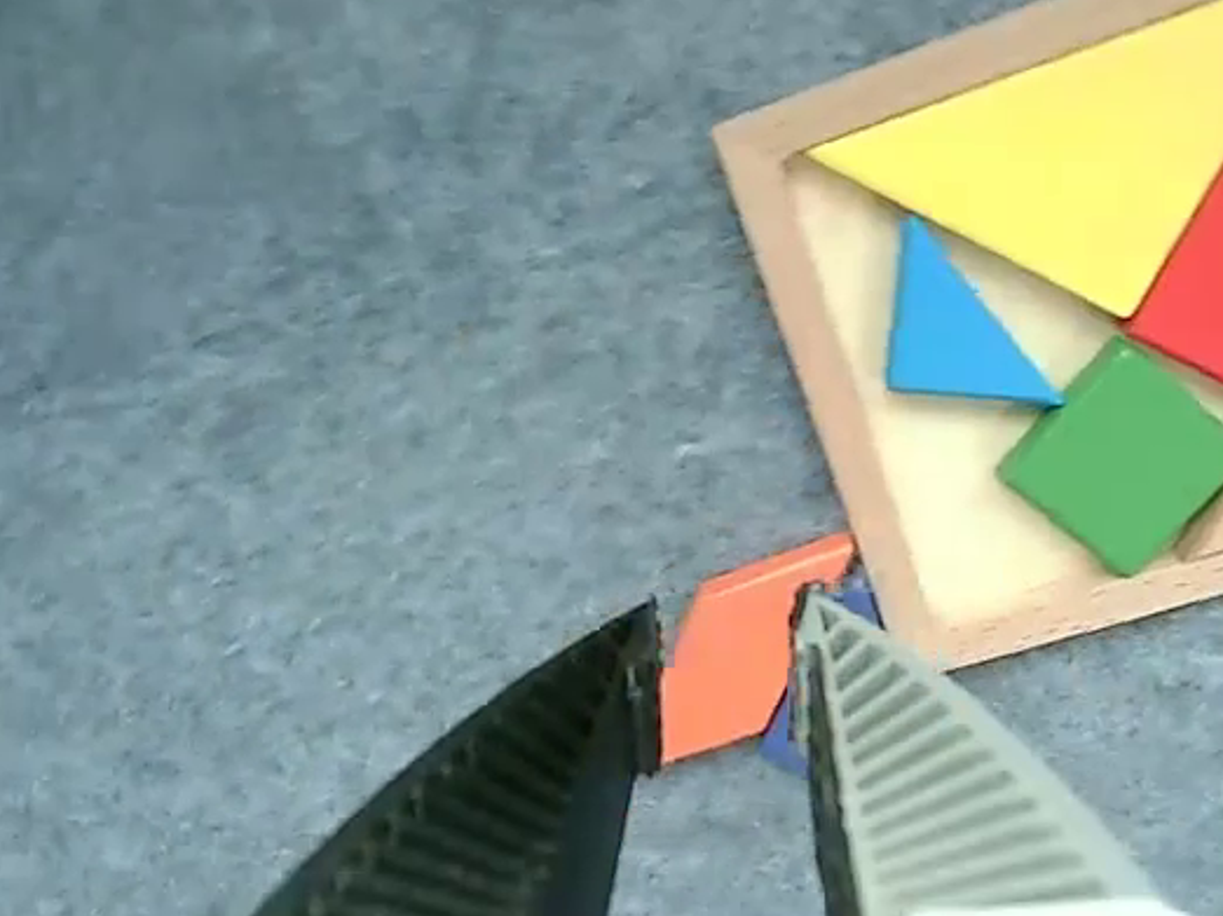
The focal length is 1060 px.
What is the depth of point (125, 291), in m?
0.217
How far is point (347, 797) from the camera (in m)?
0.252
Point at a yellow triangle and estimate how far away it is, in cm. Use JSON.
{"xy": [1074, 165], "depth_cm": 19.3}
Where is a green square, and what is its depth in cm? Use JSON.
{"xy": [1130, 455], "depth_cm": 20.9}
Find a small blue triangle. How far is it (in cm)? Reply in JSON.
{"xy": [950, 345], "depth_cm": 20.5}
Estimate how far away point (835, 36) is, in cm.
19.6
